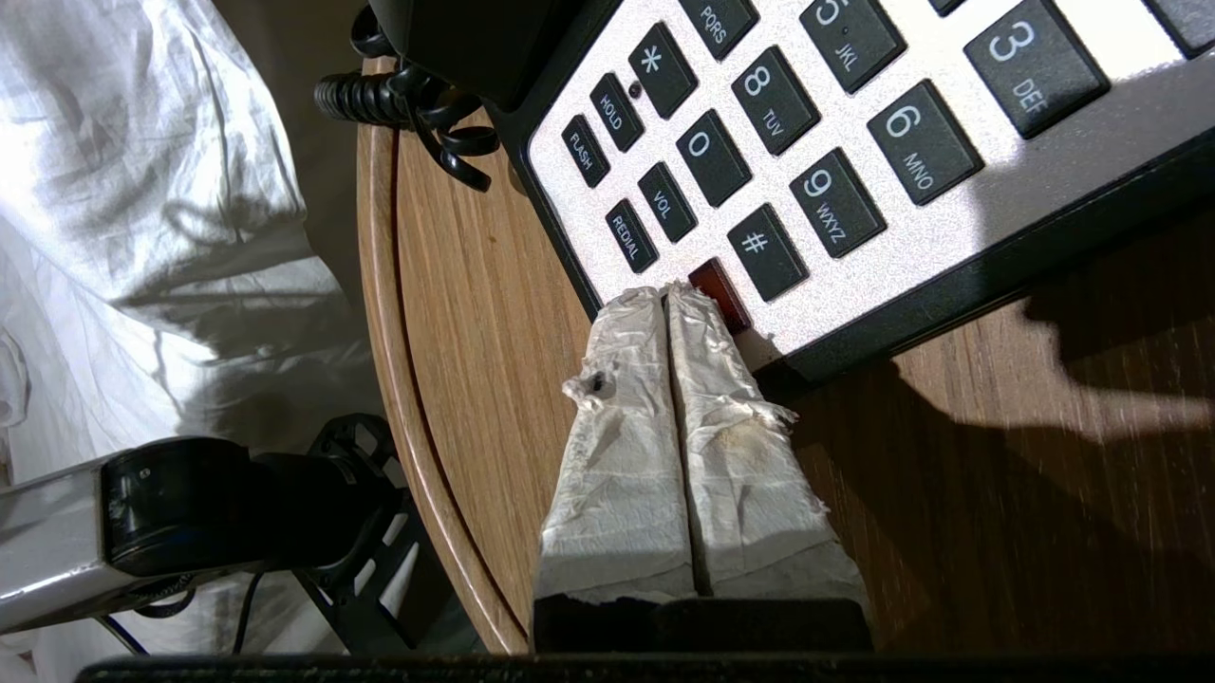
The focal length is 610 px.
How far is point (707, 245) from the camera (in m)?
0.12
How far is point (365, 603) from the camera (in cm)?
47.7
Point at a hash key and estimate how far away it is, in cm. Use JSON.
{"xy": [765, 252], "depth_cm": 10.6}
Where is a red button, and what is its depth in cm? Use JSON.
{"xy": [719, 289], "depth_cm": 11.6}
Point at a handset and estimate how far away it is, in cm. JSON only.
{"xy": [456, 38], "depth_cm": 12.7}
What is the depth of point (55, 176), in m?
0.35
